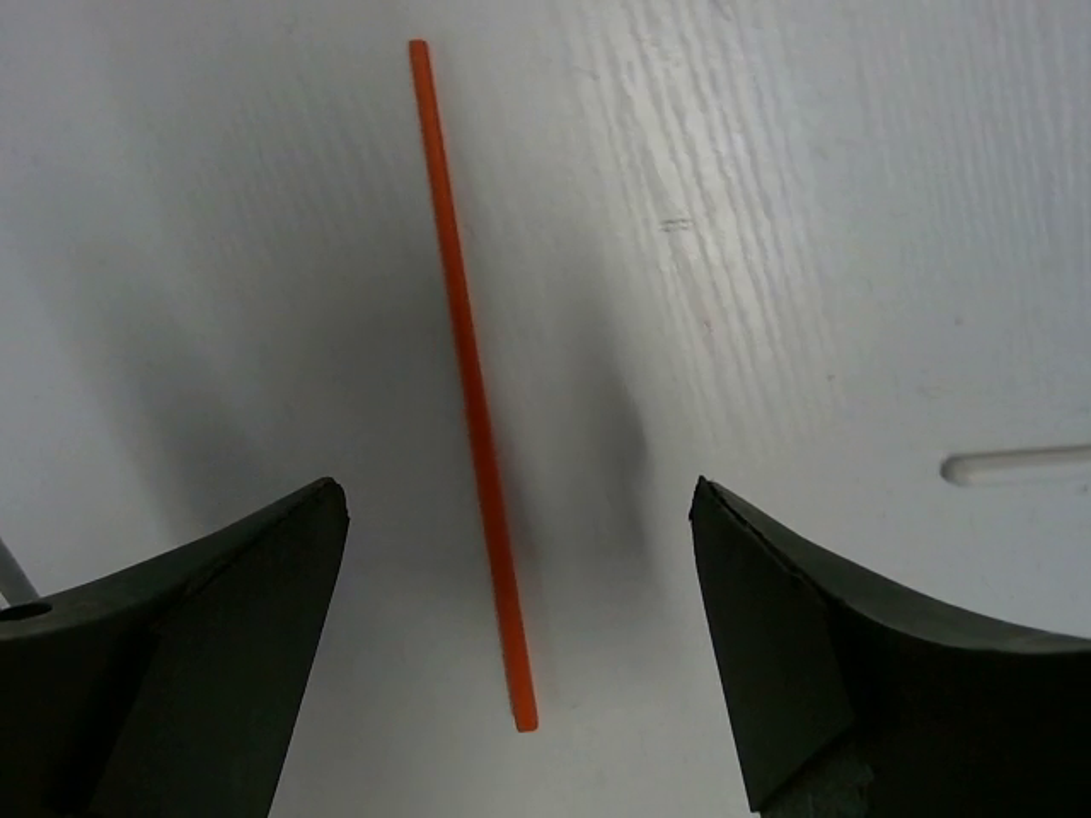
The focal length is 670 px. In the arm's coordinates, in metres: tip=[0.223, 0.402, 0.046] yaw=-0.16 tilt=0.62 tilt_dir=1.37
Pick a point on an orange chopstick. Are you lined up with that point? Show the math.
Orange chopstick: at (490, 493)
Spot straight below the gripper: (519, 449)
Offset right in the picture ≈ -0.008 m
Offset up in the picture ≈ -0.013 m
Picture right, in the arm's axes = (cos(yaw), sin(yaw)) = (cos(-0.16), sin(-0.16)) = (0.987, -0.159)
Picture up, in the arm's axes = (-sin(yaw), cos(yaw)) = (0.159, 0.987)
Move = offset right · picture right + offset up · picture up = -0.008 · (0.987, -0.159) + (-0.013) · (0.159, 0.987) = (-0.010, -0.012) m
Target = tip + move = (0.223, 0.402) + (-0.010, -0.012) = (0.213, 0.390) m
Distance to move = √((-0.010)² + (-0.012)²) = 0.016 m
Lined up (within 0.02 m)? 0.016 < 0.02, so yes
